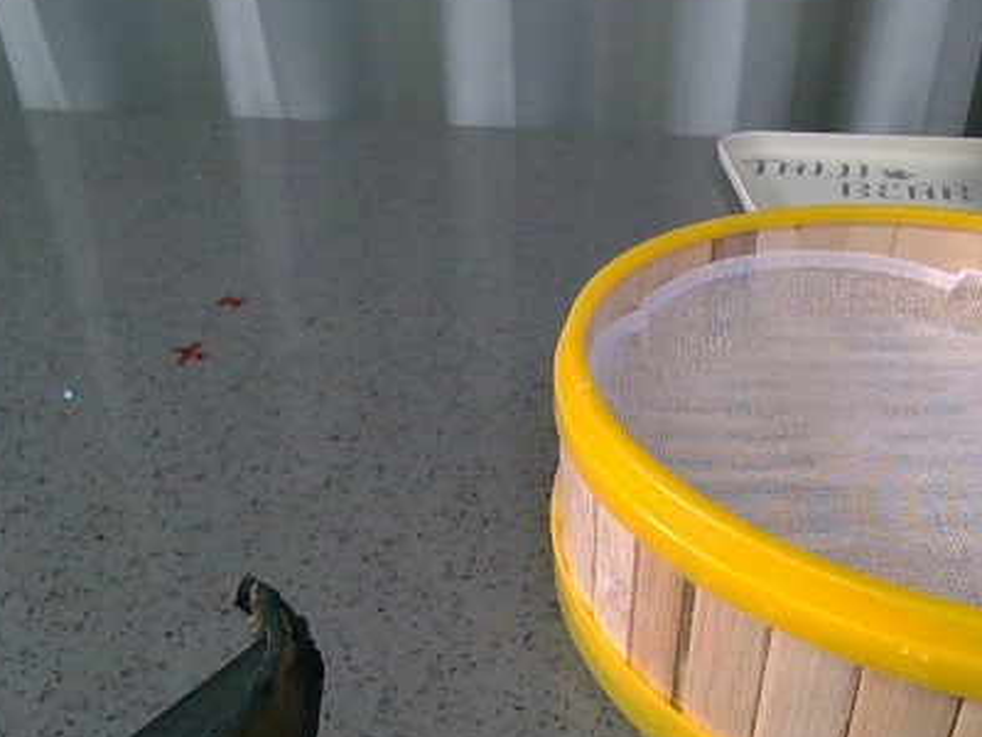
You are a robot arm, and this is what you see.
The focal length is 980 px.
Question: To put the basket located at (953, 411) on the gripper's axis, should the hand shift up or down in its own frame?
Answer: Down

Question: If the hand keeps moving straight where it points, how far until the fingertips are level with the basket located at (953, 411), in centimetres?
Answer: 19.0 centimetres

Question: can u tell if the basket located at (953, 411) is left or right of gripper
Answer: Right

